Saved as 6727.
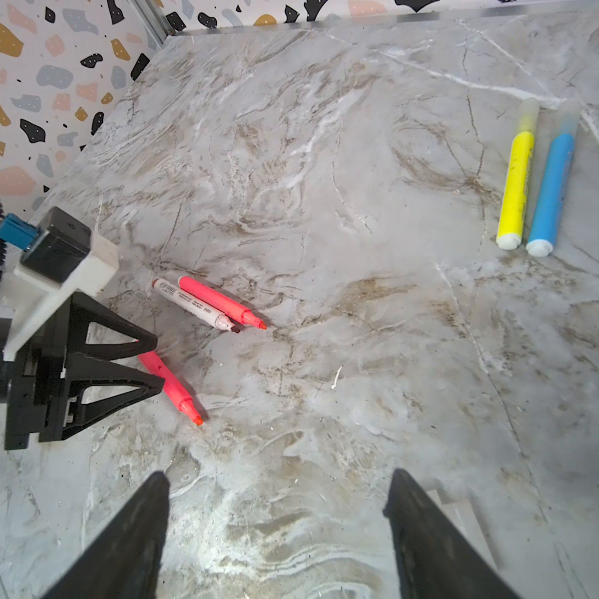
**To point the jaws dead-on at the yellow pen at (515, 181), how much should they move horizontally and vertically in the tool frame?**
18.6 centimeters to the right, then 4.5 centimeters up

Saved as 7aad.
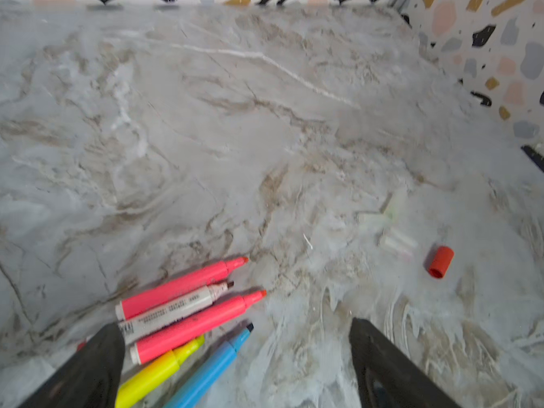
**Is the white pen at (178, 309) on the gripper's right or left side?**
left

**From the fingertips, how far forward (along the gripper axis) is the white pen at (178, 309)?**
around 10.1 centimeters

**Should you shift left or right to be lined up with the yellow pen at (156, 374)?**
left

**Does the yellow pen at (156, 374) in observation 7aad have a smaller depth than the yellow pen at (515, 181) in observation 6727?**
yes

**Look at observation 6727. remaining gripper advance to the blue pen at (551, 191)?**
around 18.9 centimeters

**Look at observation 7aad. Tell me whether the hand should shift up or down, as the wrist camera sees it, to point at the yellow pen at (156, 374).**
down

